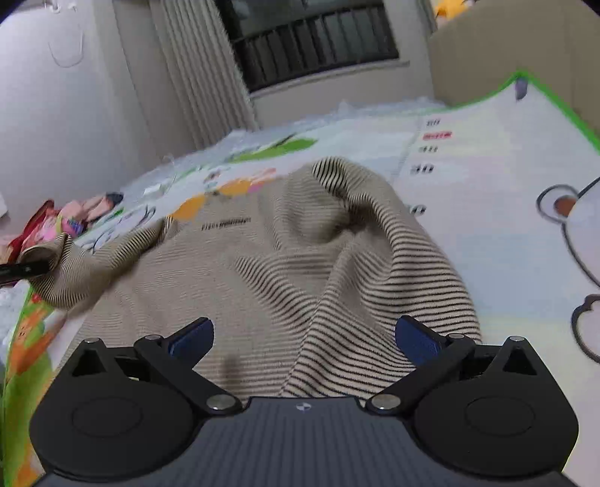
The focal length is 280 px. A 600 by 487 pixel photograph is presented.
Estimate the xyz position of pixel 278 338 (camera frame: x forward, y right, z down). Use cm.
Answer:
(16.0, -1.4, 5.0)

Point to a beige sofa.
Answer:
(499, 49)

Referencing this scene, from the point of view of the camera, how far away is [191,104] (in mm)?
2041

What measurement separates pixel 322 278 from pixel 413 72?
2.122 m

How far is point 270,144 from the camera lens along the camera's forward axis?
78.2cm

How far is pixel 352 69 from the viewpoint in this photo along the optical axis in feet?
5.690

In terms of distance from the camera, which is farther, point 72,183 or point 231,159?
point 72,183

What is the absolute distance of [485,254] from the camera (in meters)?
0.171

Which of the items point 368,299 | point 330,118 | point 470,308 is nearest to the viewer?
point 470,308

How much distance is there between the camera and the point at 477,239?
0.611ft

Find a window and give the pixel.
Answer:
(311,38)

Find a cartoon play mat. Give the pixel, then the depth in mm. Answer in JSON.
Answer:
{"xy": [499, 210], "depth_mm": 209}

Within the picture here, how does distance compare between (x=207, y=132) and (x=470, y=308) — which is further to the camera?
(x=207, y=132)

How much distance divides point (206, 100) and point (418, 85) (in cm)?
170.1

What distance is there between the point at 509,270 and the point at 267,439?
0.598 feet

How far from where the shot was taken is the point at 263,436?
0.047m

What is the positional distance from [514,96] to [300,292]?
1.646ft

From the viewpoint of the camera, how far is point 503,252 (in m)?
0.166

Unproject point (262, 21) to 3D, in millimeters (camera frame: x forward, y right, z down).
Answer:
(1694, -334, -1943)

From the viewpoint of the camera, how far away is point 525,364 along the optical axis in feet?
0.197
